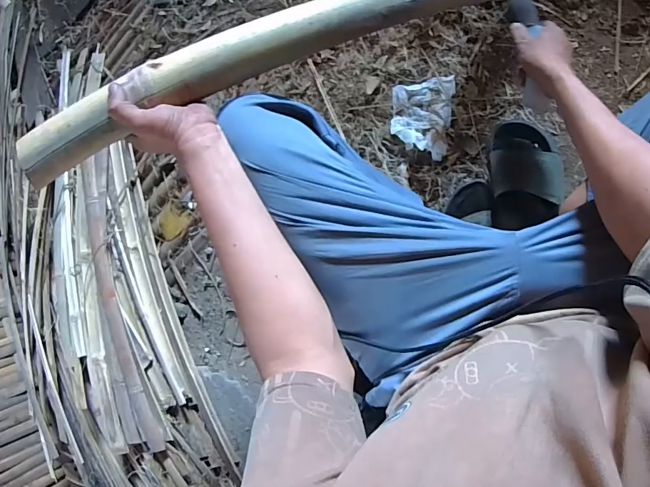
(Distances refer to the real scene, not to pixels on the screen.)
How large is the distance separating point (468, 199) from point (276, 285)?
0.409 meters

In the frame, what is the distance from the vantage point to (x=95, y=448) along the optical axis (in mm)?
1087

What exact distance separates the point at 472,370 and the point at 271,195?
0.279 m

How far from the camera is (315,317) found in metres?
0.435

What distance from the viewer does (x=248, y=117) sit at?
1.608 feet

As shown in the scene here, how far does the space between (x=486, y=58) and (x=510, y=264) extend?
0.465 metres

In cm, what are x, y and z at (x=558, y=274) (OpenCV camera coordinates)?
(24.2, 3.4, 41.1)

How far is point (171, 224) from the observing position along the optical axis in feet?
3.636

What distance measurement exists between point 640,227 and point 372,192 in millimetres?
283

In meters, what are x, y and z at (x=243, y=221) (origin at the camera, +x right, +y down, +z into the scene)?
(-0.084, -0.022, 0.445)

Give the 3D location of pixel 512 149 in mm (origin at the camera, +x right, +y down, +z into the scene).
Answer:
(300, -155, 658)

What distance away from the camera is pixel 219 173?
451 millimetres

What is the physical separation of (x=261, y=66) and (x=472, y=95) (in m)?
0.422

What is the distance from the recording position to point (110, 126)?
16.63 inches

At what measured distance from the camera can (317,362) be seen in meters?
0.413

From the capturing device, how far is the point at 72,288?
3.406 ft

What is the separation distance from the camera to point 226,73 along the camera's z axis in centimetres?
46.6

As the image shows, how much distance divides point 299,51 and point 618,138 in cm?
37.0
